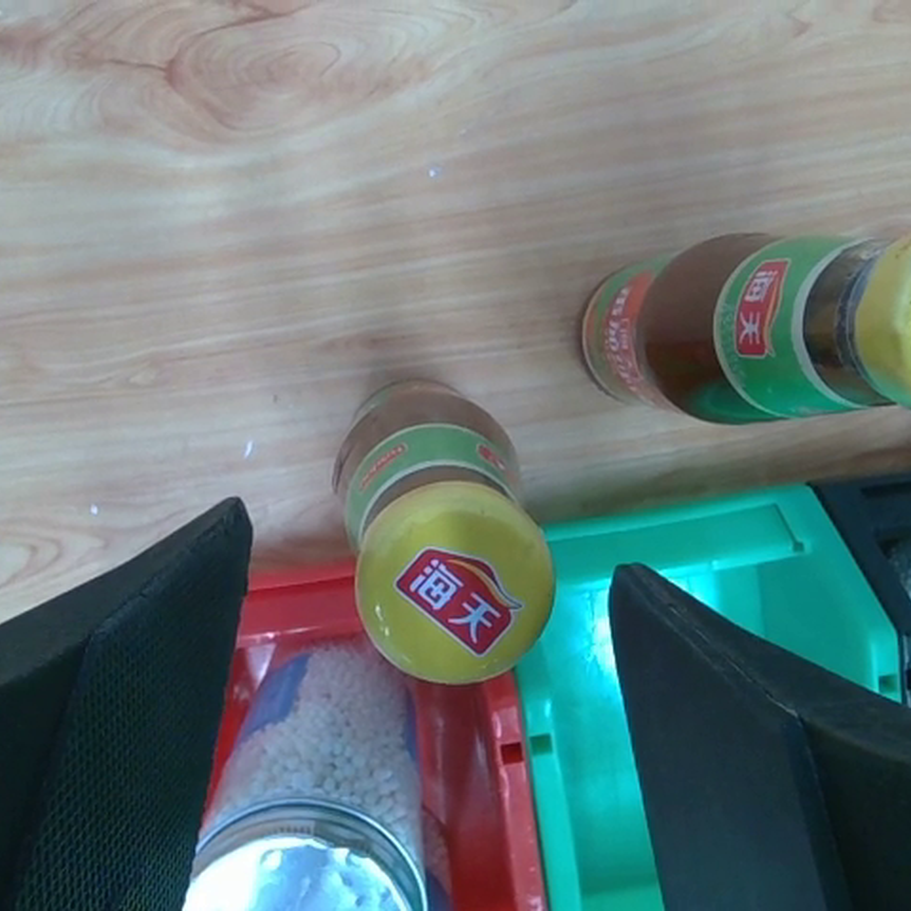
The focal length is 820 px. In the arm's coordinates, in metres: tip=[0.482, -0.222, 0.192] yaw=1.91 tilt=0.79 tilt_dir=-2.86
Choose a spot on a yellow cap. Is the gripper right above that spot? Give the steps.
Yellow cap: at (452, 574)
Where the gripper would land: (426, 565)
Gap right in the picture ≈ 0.004 m
Gap up in the picture ≈ 0.002 m
Picture right, in the arm's axes = (cos(yaw), sin(yaw)) = (cos(1.91), sin(1.91)) = (-0.333, 0.943)
Picture up, in the arm's axes = (-sin(yaw), cos(yaw)) = (-0.943, -0.333)
Move = gap right × picture right + gap up × picture up = 0.004 × (-0.333, 0.943) + 0.002 × (-0.943, -0.333) = (-0.003, 0.003) m
Target = tip + move = (0.482, -0.222) + (-0.003, 0.003) = (0.479, -0.219) m
Distance to move = √((-0.003)² + 0.003²) = 0.004 m
Lined up (within 0.02 m)? 0.004 < 0.02, so yes
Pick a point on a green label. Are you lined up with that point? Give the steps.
Green label: at (765, 355)
Where the gripper would land: (426, 565)
Gap right in the picture ≈ 0.073 m
Gap up in the picture ≈ 0.040 m
Picture right, in the arm's axes = (cos(yaw), sin(yaw)) = (cos(1.91), sin(1.91)) = (-0.333, 0.943)
Picture up, in the arm's axes = (-sin(yaw), cos(yaw)) = (-0.943, -0.333)
Move = gap right × picture right + gap up × picture up = 0.073 × (-0.333, 0.943) + 0.040 × (-0.943, -0.333) = (-0.062, 0.056) m
Target = tip + move = (0.482, -0.222) + (-0.062, 0.056) = (0.420, -0.166) m
Distance to move = √((-0.062)² + 0.056²) = 0.084 m
Lined up (within 0.02 m)? 0.084 ≥ 0.02, so no
